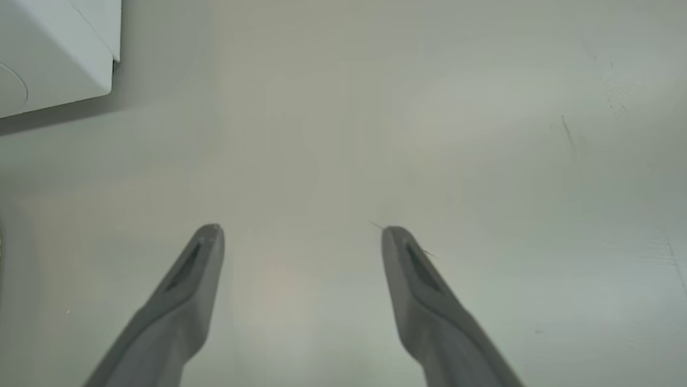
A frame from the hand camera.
**is pixel (166, 31) nearer to camera compared to pixel (14, 253)
True or false?**
false

**From where the camera sits, does pixel (209, 212) lie nearer than pixel (267, 56)? True or false?**
true

**Camera-to-pixel (433, 167) range?**
about 0.372 m

**Say how far pixel (263, 96) is from pixel (209, 212).**
about 0.127 m

**So which is further, pixel (263, 96) or pixel (458, 261)?**
pixel (263, 96)

